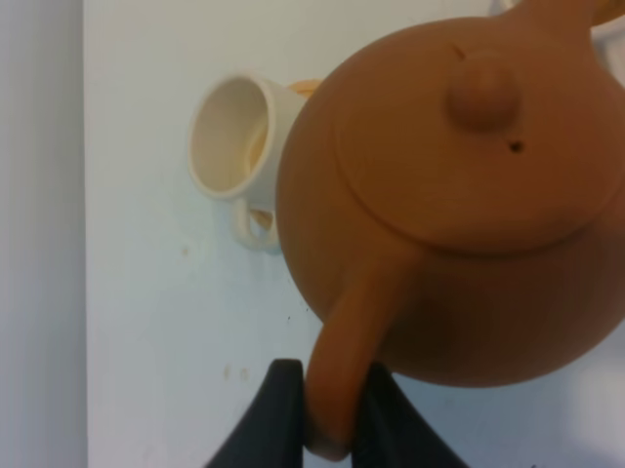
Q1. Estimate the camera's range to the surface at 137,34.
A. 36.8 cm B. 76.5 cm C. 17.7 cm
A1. A. 36.8 cm

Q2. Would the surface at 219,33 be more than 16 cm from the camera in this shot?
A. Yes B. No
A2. A. Yes

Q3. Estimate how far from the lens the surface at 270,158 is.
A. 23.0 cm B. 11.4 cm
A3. A. 23.0 cm

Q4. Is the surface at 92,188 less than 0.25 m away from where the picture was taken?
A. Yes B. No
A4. B. No

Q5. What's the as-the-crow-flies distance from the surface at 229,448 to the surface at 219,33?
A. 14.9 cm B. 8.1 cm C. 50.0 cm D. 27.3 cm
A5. D. 27.3 cm

